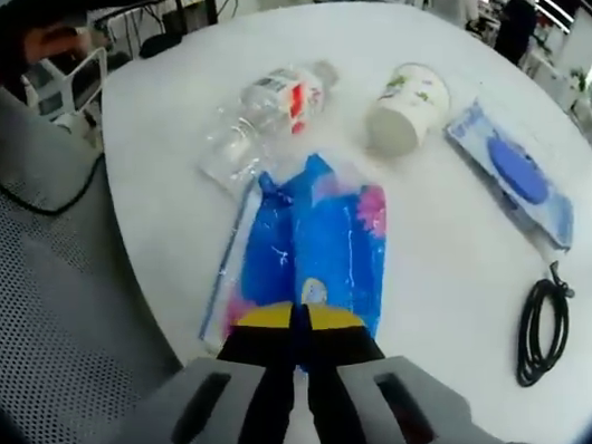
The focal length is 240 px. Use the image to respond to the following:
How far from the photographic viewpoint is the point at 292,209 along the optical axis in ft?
0.492

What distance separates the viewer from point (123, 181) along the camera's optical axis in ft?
0.607

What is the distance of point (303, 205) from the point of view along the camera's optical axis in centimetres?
14.6

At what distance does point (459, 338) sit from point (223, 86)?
35.3cm

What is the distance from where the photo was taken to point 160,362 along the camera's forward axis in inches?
4.83

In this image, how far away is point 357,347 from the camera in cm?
7.2

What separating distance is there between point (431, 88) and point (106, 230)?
32.0 cm

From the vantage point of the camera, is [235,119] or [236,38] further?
[236,38]

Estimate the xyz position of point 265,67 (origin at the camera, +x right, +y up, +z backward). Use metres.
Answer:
(-0.042, 0.207, -0.268)

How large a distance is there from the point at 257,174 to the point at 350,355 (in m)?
0.146

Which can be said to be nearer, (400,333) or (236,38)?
(400,333)

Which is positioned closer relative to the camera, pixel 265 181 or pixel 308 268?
pixel 308 268

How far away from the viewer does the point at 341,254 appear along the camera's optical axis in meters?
0.141

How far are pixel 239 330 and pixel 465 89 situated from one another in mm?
442

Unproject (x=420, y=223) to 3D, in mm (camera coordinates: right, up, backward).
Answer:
(99, -3, -170)

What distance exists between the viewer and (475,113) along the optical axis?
0.209m

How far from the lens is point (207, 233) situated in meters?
0.165

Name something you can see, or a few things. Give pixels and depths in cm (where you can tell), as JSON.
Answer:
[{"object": "grey mesh chair", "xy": [36, 305]}, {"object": "blue snack package", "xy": [321, 238], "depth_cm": 14.0}, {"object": "flat blue pouch", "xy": [516, 171]}, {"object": "white round table", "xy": [449, 271], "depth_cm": 15.2}, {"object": "white paper cup", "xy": [410, 109], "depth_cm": 15.8}, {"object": "clear plastic bottle", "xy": [265, 109]}]
